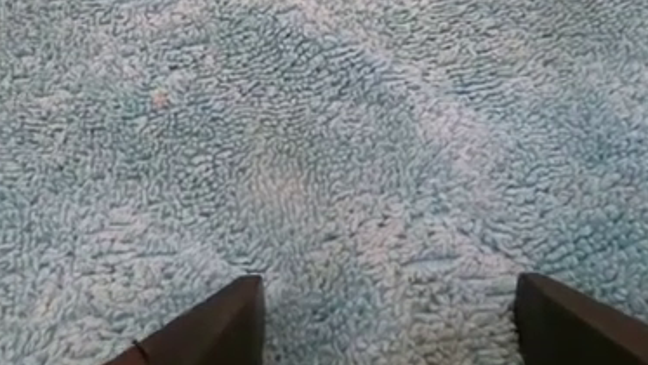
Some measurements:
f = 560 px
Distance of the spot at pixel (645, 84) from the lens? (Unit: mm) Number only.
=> 144
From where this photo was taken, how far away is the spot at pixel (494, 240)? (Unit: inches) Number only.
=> 4.9
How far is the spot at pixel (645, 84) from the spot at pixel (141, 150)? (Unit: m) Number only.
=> 0.129
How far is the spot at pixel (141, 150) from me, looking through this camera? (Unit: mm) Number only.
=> 138
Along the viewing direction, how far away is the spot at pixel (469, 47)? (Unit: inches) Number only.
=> 6.0
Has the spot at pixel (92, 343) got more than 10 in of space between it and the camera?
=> No
